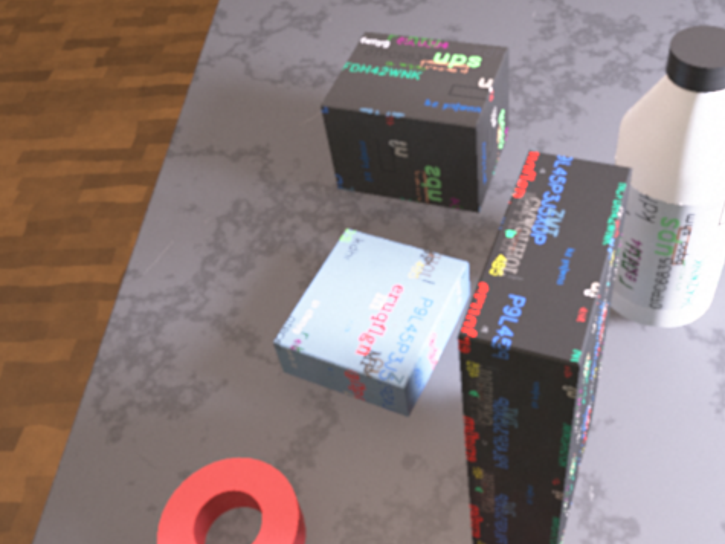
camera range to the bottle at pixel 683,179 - 14 inches
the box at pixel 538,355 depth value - 9 inches
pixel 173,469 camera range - 16 inches
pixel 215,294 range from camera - 19 inches
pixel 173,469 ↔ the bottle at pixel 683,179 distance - 11 inches
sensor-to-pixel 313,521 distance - 15 inches
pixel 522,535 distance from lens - 13 inches
